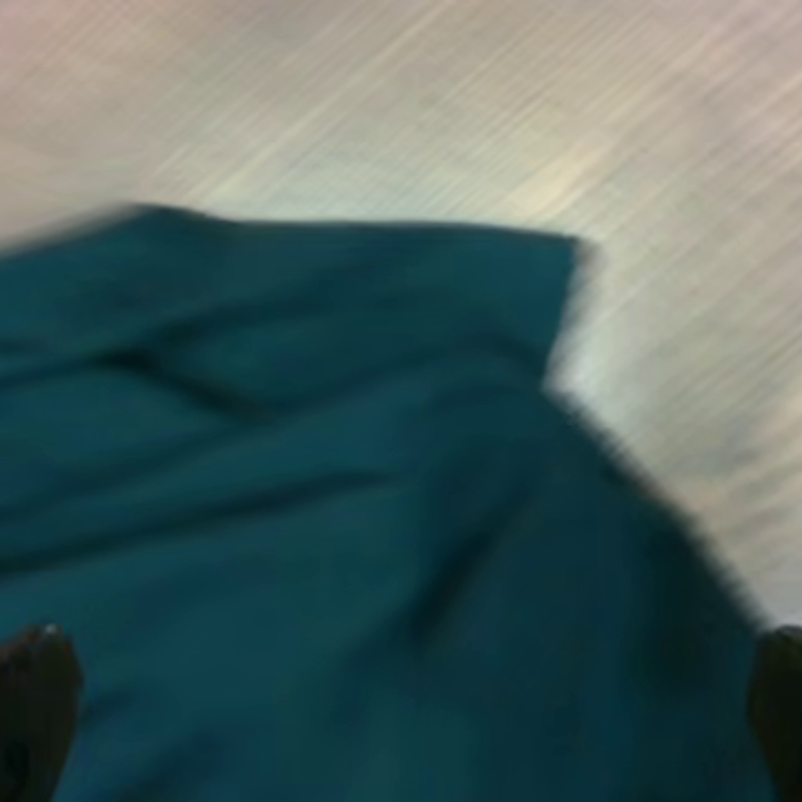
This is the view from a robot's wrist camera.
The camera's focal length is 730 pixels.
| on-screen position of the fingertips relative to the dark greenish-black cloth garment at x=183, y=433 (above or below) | Below |
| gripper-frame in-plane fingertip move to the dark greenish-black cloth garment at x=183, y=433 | Left: 9.3 centimetres and down: 6.3 centimetres |
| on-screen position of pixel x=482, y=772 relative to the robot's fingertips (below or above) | Below |
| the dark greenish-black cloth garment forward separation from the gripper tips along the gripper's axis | 18.6 centimetres |
